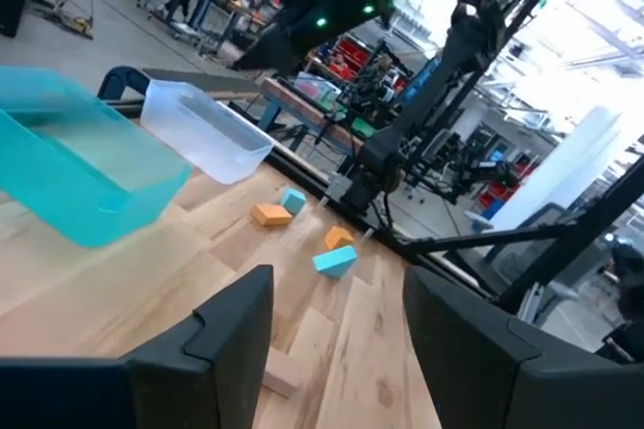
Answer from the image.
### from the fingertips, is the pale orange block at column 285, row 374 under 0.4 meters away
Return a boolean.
True

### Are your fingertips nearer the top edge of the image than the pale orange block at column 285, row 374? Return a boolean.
True

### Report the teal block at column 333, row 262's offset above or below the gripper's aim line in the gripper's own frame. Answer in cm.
Down 17.9 centimeters

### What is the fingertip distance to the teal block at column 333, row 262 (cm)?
41.4 centimeters

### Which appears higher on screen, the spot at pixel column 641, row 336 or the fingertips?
The fingertips

